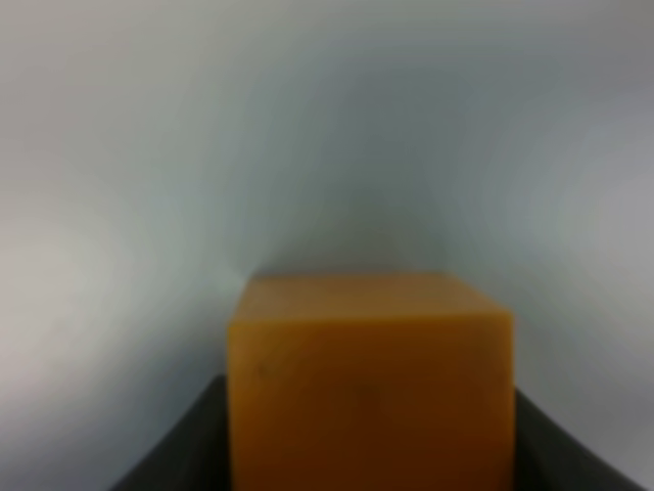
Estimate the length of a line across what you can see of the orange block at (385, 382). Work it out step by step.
Physical span ~ 4.4 cm
Endpoints: (228, 382), (513, 382)
Apparent span = 513 - 228 = 285 px
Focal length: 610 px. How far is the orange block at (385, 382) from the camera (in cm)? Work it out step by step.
Distance from the camera = focal length * physical span / apparent span = 610 * 4.4 / 285 = 9.4 cm
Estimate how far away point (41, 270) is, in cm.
11.1
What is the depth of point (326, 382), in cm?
9.4
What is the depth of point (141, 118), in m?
0.113
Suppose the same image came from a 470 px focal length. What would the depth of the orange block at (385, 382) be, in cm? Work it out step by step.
Distance from the camera = focal length * physical span / apparent span = 470 * 4.4 / 285 = 7.3 cm
